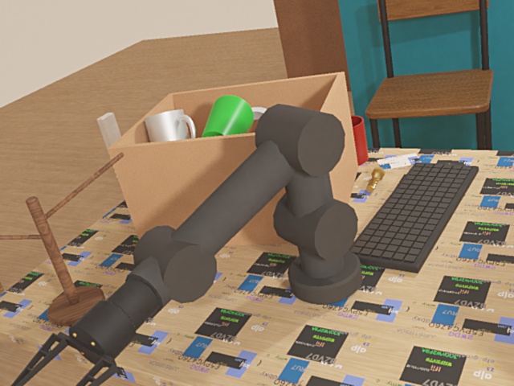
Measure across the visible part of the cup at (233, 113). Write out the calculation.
Actual size ≈ 8.8 cm
Opposite edges: (209, 116), (252, 112)
Size in pixels = √((252 − 209)² + (116 − 112)²) = 43 px
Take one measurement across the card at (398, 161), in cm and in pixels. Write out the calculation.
Actual size ≈ 8.4 cm
Opposite edges: (379, 165), (417, 158)
Size in pixels = √((417 − 379)² + (165 − 158)²) = 39 px
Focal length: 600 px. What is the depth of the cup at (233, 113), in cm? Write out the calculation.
Distance from the camera = focal length × actual size / size in pixels = 600 × 8.8 / 43 = 122.8 cm
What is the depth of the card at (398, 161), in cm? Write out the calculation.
Distance from the camera = focal length × actual size / size in pixels = 600 × 8.4 / 39 = 129.2 cm
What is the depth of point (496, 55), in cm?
247.5
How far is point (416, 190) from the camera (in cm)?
115.6
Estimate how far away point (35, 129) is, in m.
4.68
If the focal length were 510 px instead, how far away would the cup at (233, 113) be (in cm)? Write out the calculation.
Distance from the camera = focal length × actual size / size in pixels = 510 × 8.8 / 43 = 104.4 cm
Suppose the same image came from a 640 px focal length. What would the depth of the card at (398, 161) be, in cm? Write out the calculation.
Distance from the camera = focal length × actual size / size in pixels = 640 × 8.4 / 39 = 137.8 cm
